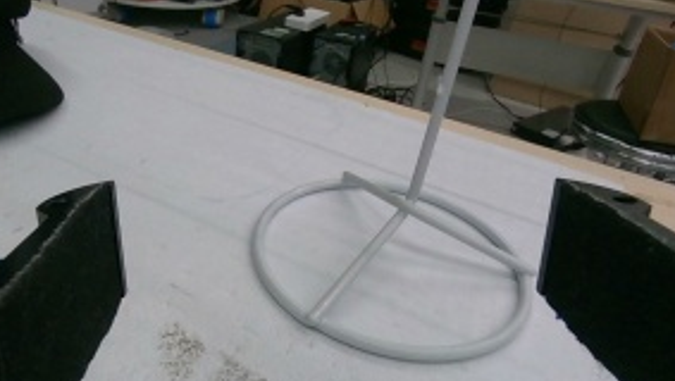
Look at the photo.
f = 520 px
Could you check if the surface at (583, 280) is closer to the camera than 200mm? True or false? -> True
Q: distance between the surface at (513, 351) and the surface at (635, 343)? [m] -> Roughly 0.147m in a straight line.
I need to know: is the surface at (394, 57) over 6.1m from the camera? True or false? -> False
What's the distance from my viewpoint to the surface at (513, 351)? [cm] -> Looks like 22.4cm.
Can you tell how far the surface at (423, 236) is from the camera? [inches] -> The camera is 11.2in from the surface at (423, 236).
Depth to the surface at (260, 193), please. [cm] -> About 29.4cm from the camera.
